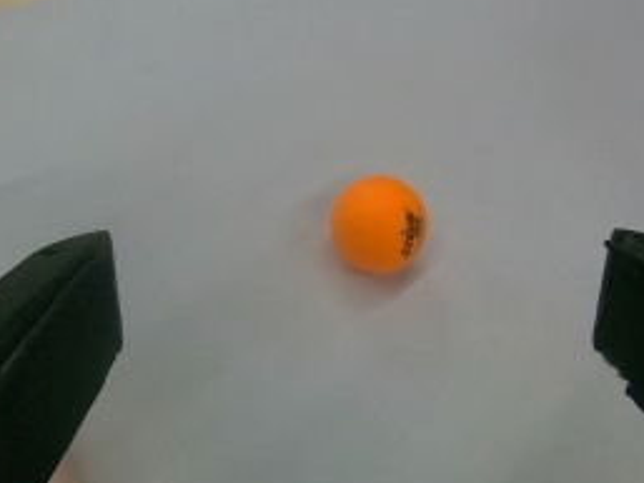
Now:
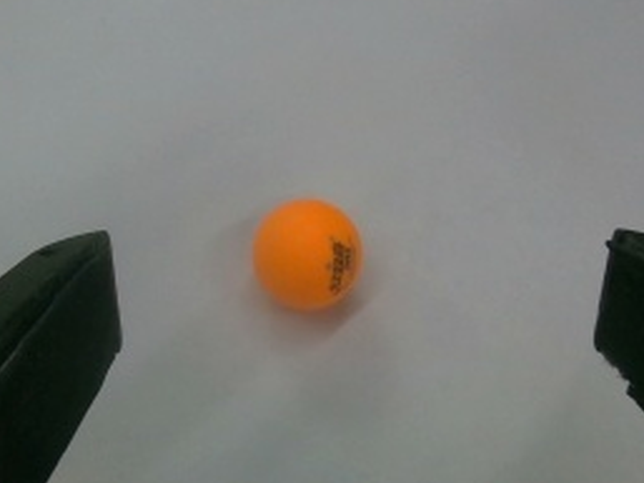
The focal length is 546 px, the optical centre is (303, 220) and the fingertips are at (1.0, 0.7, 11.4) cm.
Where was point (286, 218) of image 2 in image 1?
[361, 192]
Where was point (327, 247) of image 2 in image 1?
[401, 216]
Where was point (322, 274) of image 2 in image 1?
[395, 240]
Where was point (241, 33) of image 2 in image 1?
[305, 27]
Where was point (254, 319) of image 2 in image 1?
[328, 280]
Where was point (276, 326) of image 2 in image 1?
[348, 287]
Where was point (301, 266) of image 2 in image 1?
[374, 234]
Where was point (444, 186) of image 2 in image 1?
[495, 171]
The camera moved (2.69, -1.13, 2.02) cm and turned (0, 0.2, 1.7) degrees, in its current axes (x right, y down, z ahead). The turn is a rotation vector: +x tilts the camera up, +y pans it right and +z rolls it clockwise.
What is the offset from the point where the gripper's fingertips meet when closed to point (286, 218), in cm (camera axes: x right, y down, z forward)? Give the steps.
Same point in image 1: (361, 192)
Lens distortion: small
With the camera's turn undone = (361, 192) rotated by (0, -0.2, -1.7) degrees = (358, 190)
Shift in x = 358 − 286 = 72 px
Pixels from centre = 358 − 303 = 55 px
Depth = (focal length × move right − pixels from centre × move ahead) ÷ shift = (546 × 2.69 − 55 × 2.02) ÷ 72 = (1468.74 − 111.1) ÷ 72 = 1357.64 ÷ 72 = 18.9 cm
Right of the camera = (x − centre x) × depth ÷ focal length = (286 − 303) × 18.9 ÷ 546 = -0.6 cm
Down from the camera = (y − centre y) × depth ÷ focal length = (218 − 220) × 18.9 ÷ 546 = -0.1 cm
From the fingertips = (right, down, depth) − fingertips = (-0.6, -0.1, 18.9) − (1.0, 0.7, 11.4) = (-1.6, -0.8, 7.5) cm
Between the fingers? no
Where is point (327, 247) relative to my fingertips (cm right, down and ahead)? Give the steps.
Same point in image 1: (401, 216)
Lens distortion: small
With the camera's turn undone = (401, 216) rotated by (0, -0.2, -1.7) degrees = (399, 213)
Shift in x = 399 − 327 = 72 px
Pixels from centre = 399 − 303 = 96 px
Depth = (focal length × move right − pixels from centre × move ahead) ÷ shift = (546 × 2.69 − 96 × 2.02) ÷ 72 = (1468.74 − 193.92) ÷ 72 = 1274.82 ÷ 72 = 17.7 cm
Right of the camera = (x − centre x) × depth ÷ focal length = (327 − 303) × 17.7 ÷ 546 = 0.8 cm
Down from the camera = (y − centre y) × depth ÷ focal length = (247 − 220) × 17.7 ÷ 546 = 0.9 cm
From the fingertips = (right, down, depth) − fingertips = (0.8, 0.9, 17.7) − (1.0, 0.7, 11.4) = (-0.2, 0.2, 6.3) cm
Between the fingers? no
